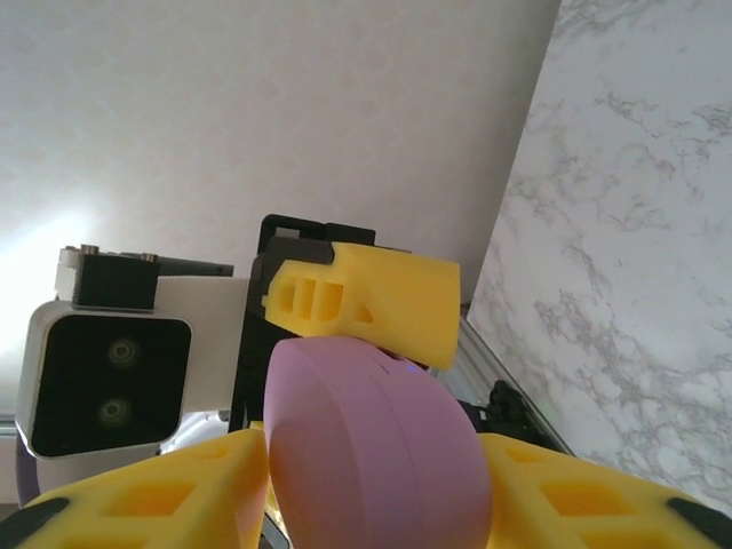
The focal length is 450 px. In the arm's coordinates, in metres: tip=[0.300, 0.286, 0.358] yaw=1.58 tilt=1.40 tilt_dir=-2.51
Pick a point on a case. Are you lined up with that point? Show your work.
Case: pixel (378, 446)
Where the gripper would land if lowered vertically: (372, 444)
Gap right in the picture ≈ 0.029 m
Gap up in the picture ≈ -0.004 m
Picture right, in the arm's axes = (cos(yaw), sin(yaw)) = (cos(1.58), sin(1.58)) = (-0.009, 1.000)
Picture up, in the arm's axes = (-sin(yaw), cos(yaw)) = (-1.000, -0.009)
Move = gap right × picture right + gap up × picture up = 0.029 × (-0.009, 1.000) + (-0.004) × (-1.000, -0.009) = (0.004, 0.029) m
Goal = tip + move = (0.300, 0.286) + (0.004, 0.029) = (0.304, 0.315) m
Distance to move = √(0.004² + 0.029²) = 0.029 m
Lined up (within 0.02 m)? 0.029 ≥ 0.02, so no
